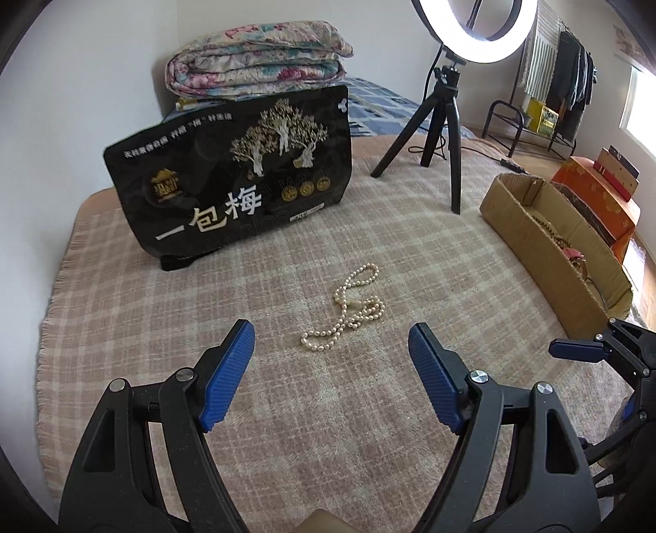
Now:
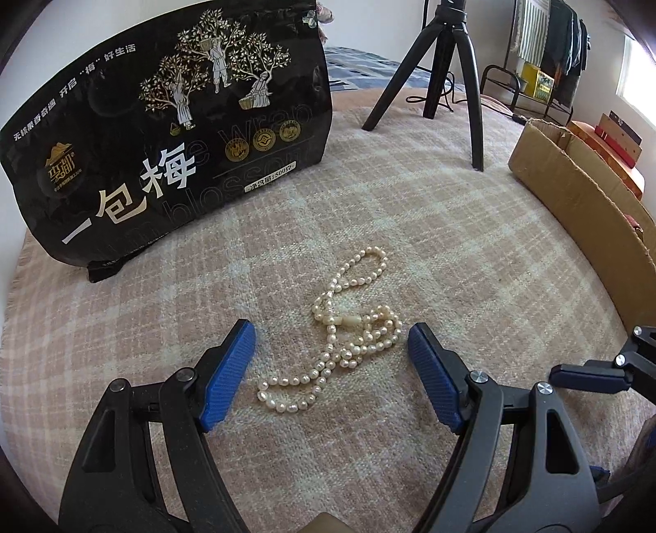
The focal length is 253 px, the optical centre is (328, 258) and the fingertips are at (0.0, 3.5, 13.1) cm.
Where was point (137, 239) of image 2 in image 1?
[211, 244]
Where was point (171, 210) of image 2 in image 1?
[241, 228]
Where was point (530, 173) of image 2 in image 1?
[494, 216]
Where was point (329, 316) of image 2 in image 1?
[343, 299]
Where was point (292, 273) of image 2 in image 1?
[322, 275]
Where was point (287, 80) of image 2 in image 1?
[324, 149]
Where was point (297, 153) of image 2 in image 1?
[325, 198]
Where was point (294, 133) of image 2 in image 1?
[325, 186]
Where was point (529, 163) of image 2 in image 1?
[494, 209]
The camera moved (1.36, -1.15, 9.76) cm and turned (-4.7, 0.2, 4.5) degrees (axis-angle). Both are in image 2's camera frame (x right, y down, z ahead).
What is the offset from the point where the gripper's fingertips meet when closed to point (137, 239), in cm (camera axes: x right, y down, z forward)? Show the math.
Match in image 1: (211, 244)
Lens distortion: too large to triangulate
Depth by eye ≈ 14.0 cm
Right of the camera ≈ -13.5 cm
Down from the camera ≈ -1.3 cm
Offset = (right, down, depth) − fingertips = (-13.5, -1.3, 14.0) − (0.0, 3.5, 13.1) = (-13.5, -4.8, 0.9) cm
Would closing now pinch that exact spot? no
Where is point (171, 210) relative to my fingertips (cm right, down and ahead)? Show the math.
Match in image 1: (241, 228)
Lens distortion: too large to triangulate
Depth by eye ≈ 14.7 cm
Right of the camera ≈ -10.7 cm
Down from the camera ≈ -3.3 cm
Offset = (right, down, depth) − fingertips = (-10.7, -3.3, 14.7) − (0.0, 3.5, 13.1) = (-10.7, -6.8, 1.6) cm
Would closing now pinch that exact spot? no
